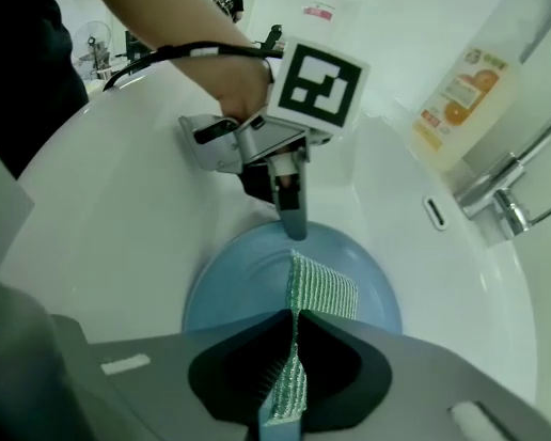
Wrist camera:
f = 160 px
Prompt: Give the pixel coordinates of a plate.
Response: (225, 285)

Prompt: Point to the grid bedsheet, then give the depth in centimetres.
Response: not in frame

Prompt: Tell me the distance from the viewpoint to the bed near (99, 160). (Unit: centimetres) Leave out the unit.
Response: not visible

